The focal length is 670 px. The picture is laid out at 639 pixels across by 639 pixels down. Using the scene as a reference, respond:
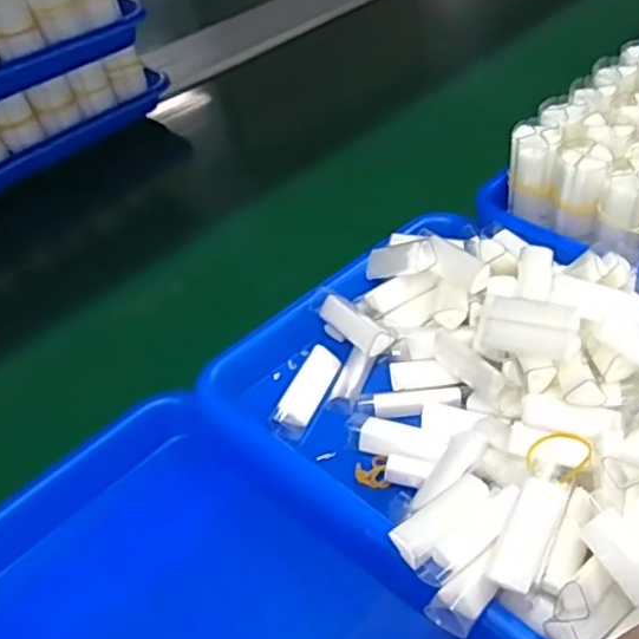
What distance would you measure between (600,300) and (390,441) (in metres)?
0.150

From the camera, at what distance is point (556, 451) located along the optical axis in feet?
1.074

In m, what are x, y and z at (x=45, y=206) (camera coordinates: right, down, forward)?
(-0.256, -0.101, 0.772)

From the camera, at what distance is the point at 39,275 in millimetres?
770

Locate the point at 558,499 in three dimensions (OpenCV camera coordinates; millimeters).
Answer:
(121, 91, 308)

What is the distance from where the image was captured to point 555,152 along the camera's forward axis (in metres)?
0.453

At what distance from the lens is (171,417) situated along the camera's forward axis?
427mm

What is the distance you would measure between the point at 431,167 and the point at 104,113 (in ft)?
1.390

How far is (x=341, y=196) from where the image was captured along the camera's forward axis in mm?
955

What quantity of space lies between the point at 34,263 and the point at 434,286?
1.540 ft

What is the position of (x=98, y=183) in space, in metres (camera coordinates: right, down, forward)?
(-0.211, -0.129, 0.790)

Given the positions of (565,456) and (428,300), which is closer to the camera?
(565,456)

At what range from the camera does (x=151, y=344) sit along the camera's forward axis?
0.757m

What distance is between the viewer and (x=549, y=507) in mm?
306

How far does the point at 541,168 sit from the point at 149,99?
0.432 metres

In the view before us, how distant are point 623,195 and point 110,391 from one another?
0.548 meters

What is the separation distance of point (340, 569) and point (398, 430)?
0.090m

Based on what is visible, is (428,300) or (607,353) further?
(428,300)

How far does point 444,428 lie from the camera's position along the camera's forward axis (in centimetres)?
39.4

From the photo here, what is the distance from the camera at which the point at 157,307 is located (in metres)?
0.763
